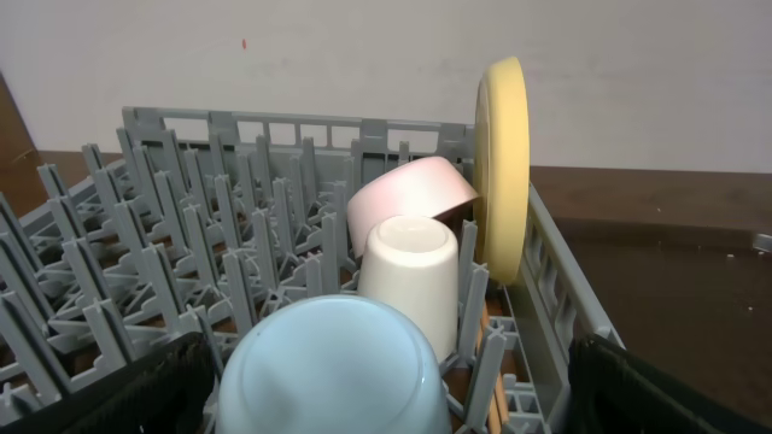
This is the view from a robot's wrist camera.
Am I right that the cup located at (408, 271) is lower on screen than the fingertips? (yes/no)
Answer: no
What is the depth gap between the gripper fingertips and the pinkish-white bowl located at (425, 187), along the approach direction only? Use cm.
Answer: 20.8 cm
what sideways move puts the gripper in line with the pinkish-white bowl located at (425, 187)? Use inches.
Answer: right by 1.1 in
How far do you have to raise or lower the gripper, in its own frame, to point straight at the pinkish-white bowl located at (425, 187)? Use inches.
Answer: down by 1.5 in
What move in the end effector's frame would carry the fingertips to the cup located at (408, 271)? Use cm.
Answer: right by 1.2 cm, down by 5.6 cm, forward by 12.1 cm
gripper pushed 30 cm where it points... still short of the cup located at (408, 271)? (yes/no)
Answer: no
